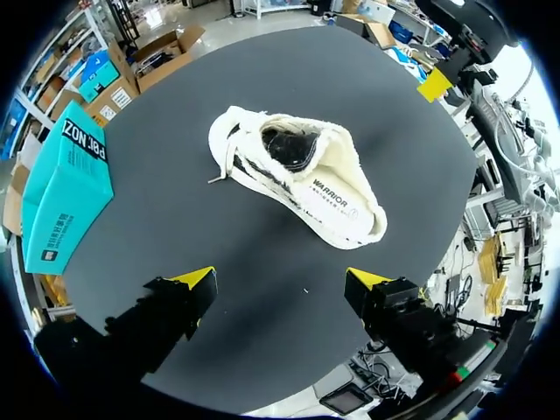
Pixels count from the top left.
point <254, 119> z-depth: 17.9 cm
point <395, 84> distance from point <239, 157>: 44.8 cm
distant one of point <239, 157>, point <196, 67>: point <196, 67>
point <395, 84> range from camera: 33.3 cm
point-to-point distance point <435, 159>–point <196, 67>: 57.8 cm
